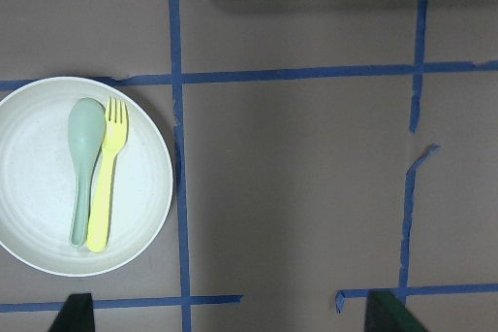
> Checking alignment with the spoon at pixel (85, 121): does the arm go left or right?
Left, judging by the image.
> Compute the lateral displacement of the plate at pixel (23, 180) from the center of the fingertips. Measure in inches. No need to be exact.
Roughly 8 inches to the left for the plate at pixel (23, 180).
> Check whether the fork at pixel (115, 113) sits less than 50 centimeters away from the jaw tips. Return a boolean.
True
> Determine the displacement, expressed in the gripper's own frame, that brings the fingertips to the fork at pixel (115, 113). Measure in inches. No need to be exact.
The hand-frame displacement from the fingertips to the fork at pixel (115, 113) is 4 inches to the left, 2 inches up and 12 inches forward.
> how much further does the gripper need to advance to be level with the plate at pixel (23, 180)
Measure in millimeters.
Something like 312 millimeters.
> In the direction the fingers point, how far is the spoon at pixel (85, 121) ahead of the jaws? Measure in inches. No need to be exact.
Roughly 12 inches ahead of the tips.
